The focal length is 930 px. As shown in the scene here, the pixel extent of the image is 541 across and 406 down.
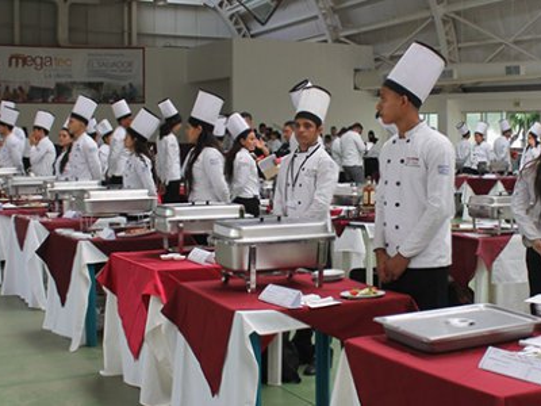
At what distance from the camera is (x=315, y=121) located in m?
4.21

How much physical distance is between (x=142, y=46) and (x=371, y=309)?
1778cm

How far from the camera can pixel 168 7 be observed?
2072cm

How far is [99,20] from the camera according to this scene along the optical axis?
20.2m

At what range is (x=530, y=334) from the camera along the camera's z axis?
227 cm

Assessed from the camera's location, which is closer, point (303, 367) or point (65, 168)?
point (303, 367)

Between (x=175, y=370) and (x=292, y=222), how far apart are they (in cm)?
71

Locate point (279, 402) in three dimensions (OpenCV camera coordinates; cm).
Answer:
(4, 82, 384)

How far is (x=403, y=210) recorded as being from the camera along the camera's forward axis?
317 cm

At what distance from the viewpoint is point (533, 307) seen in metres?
2.40

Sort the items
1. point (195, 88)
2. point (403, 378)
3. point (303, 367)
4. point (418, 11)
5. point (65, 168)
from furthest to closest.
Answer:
point (195, 88) → point (418, 11) → point (65, 168) → point (303, 367) → point (403, 378)

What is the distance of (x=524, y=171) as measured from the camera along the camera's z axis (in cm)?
404

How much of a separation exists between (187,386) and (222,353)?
1.42 feet

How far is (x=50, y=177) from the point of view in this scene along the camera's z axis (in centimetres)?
728

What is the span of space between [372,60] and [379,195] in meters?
16.1

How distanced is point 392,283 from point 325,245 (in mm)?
316

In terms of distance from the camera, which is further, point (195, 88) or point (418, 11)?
point (195, 88)

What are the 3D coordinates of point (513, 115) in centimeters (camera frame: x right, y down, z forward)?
(467, -168, 1757)

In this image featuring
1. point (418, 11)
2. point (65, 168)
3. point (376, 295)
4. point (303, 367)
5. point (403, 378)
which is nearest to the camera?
point (403, 378)

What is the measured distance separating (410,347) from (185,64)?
60.3 feet

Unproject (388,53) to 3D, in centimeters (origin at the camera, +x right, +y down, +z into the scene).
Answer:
(239, -302, 1867)

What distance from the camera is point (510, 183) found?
11863 mm

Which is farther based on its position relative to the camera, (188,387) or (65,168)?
(65,168)
